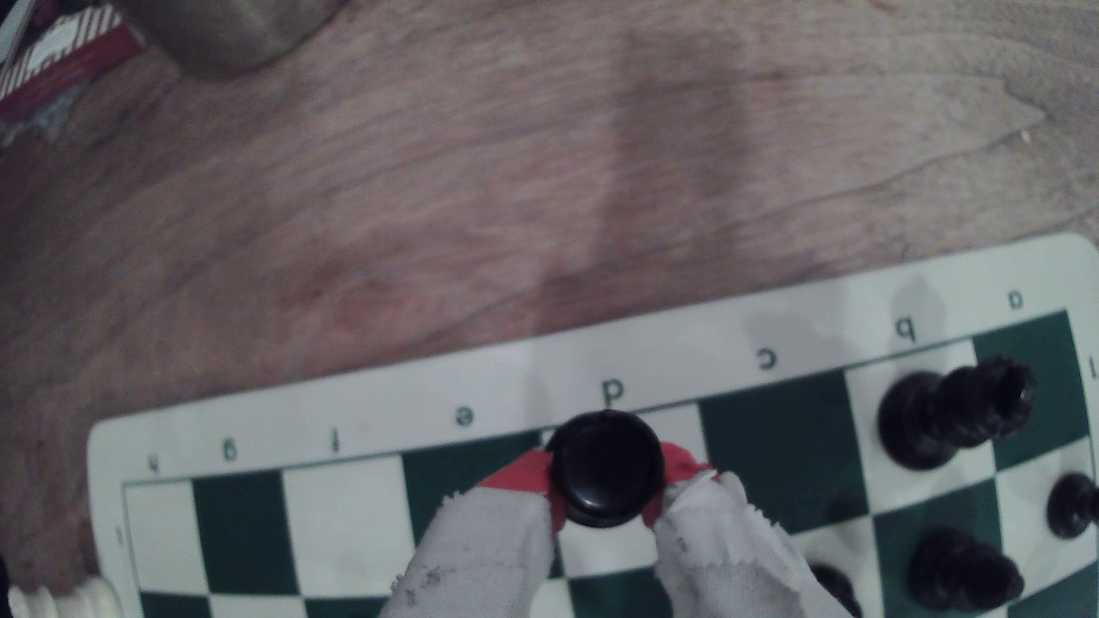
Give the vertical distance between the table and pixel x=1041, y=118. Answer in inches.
Its height is 0.0 inches.
